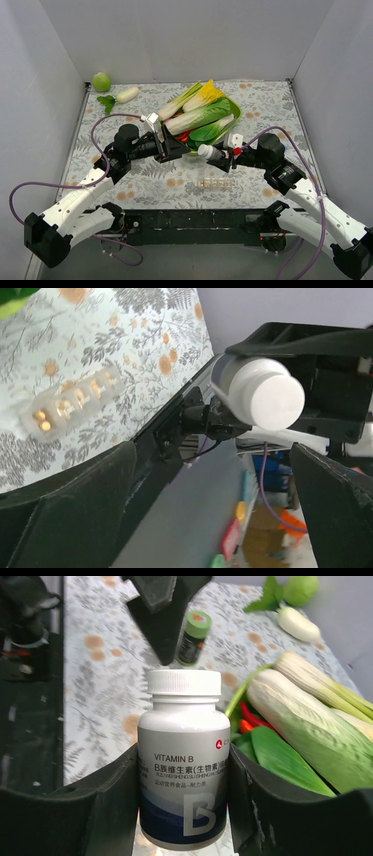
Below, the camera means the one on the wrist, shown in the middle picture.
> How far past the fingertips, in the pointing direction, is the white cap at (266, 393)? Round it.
approx. 4 centimeters
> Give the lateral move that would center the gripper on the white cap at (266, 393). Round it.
right 3 centimeters
